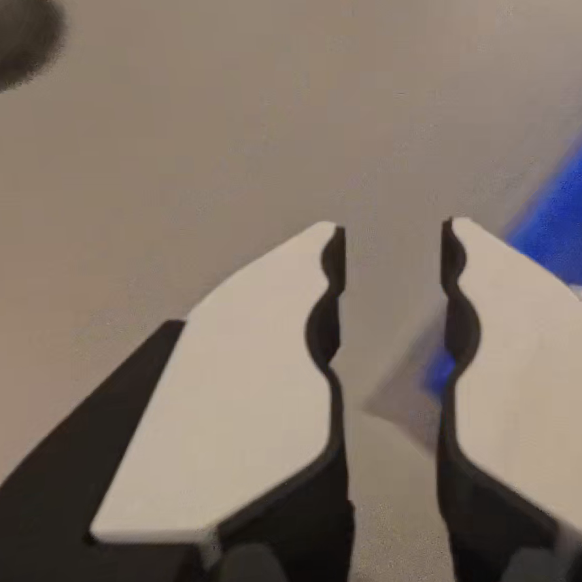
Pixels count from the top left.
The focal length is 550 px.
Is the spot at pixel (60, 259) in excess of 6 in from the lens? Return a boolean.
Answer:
True
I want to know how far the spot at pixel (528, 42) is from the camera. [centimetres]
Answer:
32.1
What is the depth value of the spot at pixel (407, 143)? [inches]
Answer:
11.8
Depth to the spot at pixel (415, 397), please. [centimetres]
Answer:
25.2
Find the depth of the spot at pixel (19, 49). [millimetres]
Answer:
320
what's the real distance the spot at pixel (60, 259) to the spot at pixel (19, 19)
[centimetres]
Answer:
14.0
